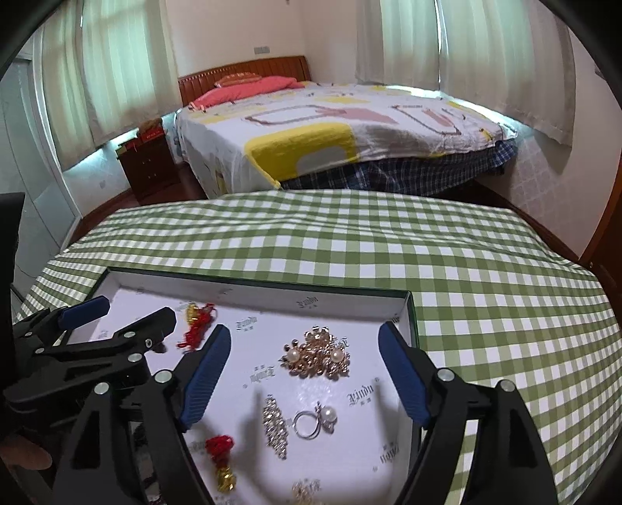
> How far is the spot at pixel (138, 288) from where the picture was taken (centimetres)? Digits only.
23.3
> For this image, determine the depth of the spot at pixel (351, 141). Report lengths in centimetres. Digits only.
41.4
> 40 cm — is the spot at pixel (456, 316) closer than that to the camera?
yep
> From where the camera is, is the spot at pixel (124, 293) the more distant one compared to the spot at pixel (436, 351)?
yep
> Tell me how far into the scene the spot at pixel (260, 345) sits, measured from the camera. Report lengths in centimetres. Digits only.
18.0
